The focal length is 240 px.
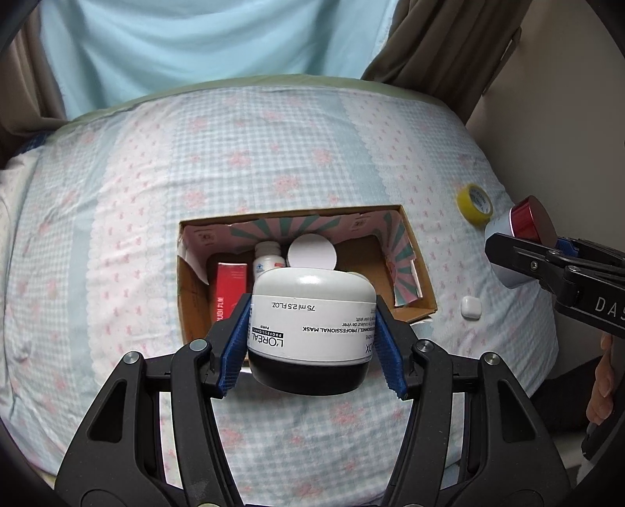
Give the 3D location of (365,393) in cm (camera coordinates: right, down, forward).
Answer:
(8.1, 23.5, 30.4)

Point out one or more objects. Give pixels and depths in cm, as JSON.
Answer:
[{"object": "white bottle", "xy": [268, 257], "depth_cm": 32.5}, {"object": "small white earbud case", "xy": [471, 307], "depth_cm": 38.1}, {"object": "red carton", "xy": [231, 289], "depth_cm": 29.9}, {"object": "open cardboard box", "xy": [422, 281], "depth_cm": 30.3}, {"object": "white round lid", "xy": [311, 254], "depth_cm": 33.0}]

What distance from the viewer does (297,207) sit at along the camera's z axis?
41.2 cm

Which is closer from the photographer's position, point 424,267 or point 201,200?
point 424,267

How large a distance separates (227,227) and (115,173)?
35.0 centimetres

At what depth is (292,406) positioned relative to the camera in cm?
27.9

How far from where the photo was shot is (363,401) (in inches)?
11.71

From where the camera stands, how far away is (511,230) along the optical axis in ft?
0.34

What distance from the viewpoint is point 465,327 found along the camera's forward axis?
1.227ft

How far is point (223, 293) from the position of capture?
0.29 meters

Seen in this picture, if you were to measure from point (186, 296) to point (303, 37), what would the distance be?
34.88 inches

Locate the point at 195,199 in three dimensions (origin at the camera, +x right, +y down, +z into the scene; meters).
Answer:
(-0.205, -0.071, 0.385)

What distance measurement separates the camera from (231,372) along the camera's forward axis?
7.1cm

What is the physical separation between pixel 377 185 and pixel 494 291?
14.24 inches

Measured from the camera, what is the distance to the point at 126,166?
38.3 cm

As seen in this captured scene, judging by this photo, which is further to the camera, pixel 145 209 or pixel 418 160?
pixel 418 160

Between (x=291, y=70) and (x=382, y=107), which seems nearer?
(x=382, y=107)

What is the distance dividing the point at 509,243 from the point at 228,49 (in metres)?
0.93
